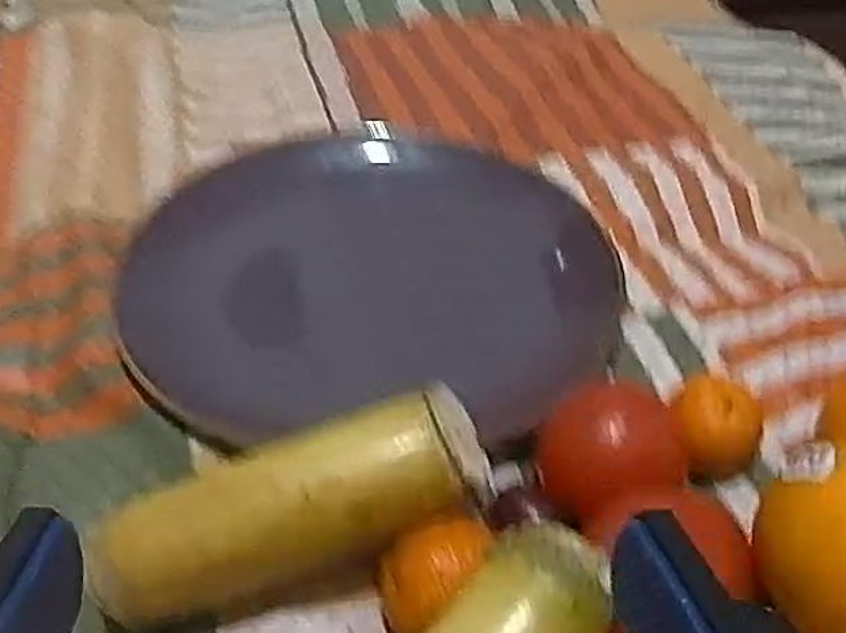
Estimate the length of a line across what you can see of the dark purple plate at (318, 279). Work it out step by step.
Actual span ≈ 19.0 cm
Opposite edges: (119, 289), (622, 289)
Span in the image = 622 - 119 = 503 px
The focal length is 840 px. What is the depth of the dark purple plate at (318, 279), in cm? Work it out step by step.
Depth = focal length × actual span / span in the image = 840 × 19.0 / 503 = 31.7 cm
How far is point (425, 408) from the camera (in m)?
0.214
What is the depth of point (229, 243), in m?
0.339
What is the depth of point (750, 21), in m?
1.876
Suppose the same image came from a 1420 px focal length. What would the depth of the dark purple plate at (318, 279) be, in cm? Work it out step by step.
Depth = focal length × actual span / span in the image = 1420 × 19.0 / 503 = 53.6 cm
